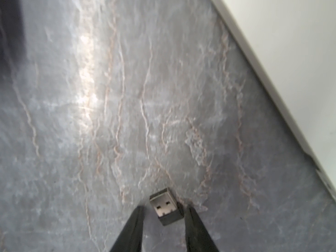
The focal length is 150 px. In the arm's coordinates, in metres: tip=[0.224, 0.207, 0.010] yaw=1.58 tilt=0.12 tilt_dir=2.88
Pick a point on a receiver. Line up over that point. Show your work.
Receiver: at (166, 210)
Where the gripper would land: (163, 218)
Error right in the image ≈ 0.001 m
Error up in the image ≈ 0.008 m
Image right, in the arm's axes = (cos(yaw), sin(yaw)) = (cos(1.58), sin(1.58)) = (-0.009, 1.000)
Image up, in the arm's axes = (-sin(yaw), cos(yaw)) = (-1.000, -0.009)
Move = error right × image right + error up × image up = 0.001 × (-0.009, 1.000) + 0.008 × (-1.000, -0.009) = (-0.008, 0.001) m
New position = tip + move = (0.224, 0.207) + (-0.008, 0.001) = (0.216, 0.208) m
Distance to move = √((-0.008)² + 0.001²) = 0.008 m
Lined up to begin with (within 0.02 m)? 0.008 < 0.02, so yes
